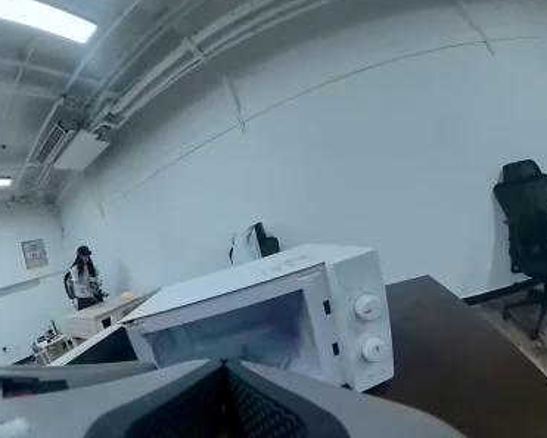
how far is it pixel 215,242 to the microwave at 272,313
Answer: 188 cm
What distance is the microwave at 272,313 from the camera at?
Answer: 57 cm
Pixel 179,317 or pixel 78,336, farther from camera?
Answer: pixel 78,336
how much further back is pixel 220,112 compared to pixel 313,71
Answer: 31 cm
Find the depth of pixel 139,53.
Answer: 187 cm
